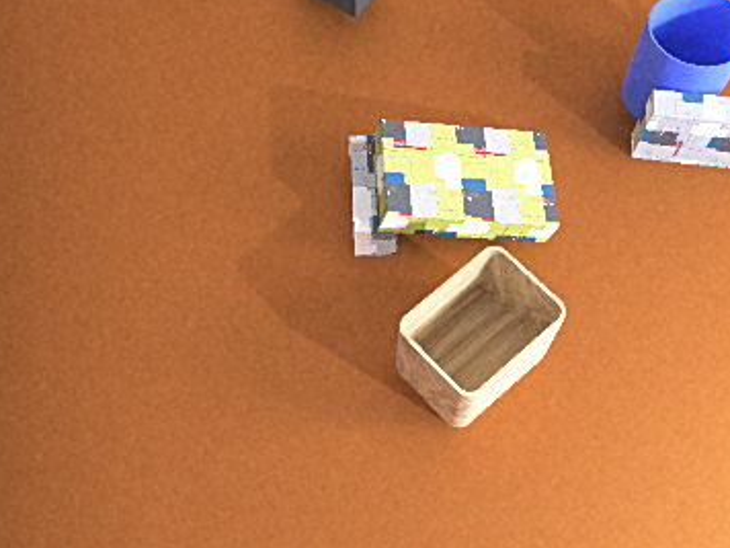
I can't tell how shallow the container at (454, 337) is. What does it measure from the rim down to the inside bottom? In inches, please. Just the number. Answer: 3.0
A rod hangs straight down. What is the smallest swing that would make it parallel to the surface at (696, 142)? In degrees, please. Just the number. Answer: 0
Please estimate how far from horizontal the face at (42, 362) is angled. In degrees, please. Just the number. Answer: 0
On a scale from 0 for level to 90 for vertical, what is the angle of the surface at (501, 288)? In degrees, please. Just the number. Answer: 89
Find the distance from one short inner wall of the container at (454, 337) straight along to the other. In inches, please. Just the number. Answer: 3.9
